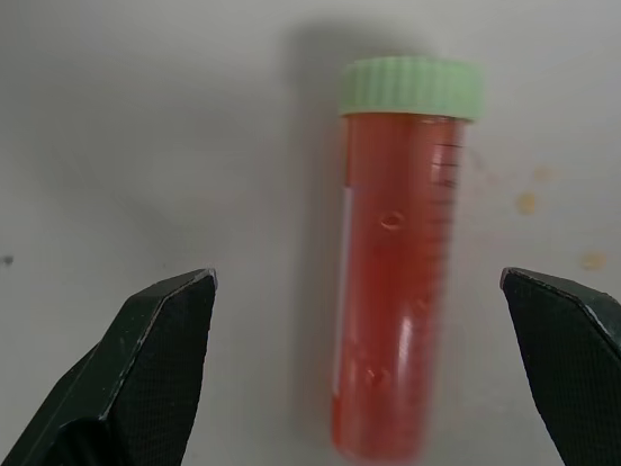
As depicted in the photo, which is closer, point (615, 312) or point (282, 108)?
point (615, 312)

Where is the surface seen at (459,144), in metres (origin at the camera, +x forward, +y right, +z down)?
(0.110, 0.037, -0.022)

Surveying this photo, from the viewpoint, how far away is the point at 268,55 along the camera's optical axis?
12.0 cm

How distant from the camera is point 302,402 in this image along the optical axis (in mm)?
127

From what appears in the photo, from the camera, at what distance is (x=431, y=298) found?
0.113 metres

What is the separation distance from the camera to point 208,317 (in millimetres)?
97

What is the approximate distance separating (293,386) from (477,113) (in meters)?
0.091

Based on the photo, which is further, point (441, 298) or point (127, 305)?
point (441, 298)

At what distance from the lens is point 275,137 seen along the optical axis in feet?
0.400

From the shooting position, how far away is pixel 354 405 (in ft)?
0.382

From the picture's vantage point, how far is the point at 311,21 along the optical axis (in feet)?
0.389

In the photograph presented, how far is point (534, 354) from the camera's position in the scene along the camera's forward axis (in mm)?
85

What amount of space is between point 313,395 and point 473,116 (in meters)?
0.088

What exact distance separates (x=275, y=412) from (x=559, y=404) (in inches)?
3.05

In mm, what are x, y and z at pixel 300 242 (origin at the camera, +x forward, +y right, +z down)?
(125, -3, 3)

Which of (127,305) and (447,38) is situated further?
(447,38)

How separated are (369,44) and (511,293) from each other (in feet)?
0.241

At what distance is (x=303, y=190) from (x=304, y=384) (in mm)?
56

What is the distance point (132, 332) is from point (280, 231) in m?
0.062

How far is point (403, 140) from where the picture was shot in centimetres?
10.3

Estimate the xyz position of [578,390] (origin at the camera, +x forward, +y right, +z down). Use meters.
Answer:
(0.070, 0.044, 0.026)
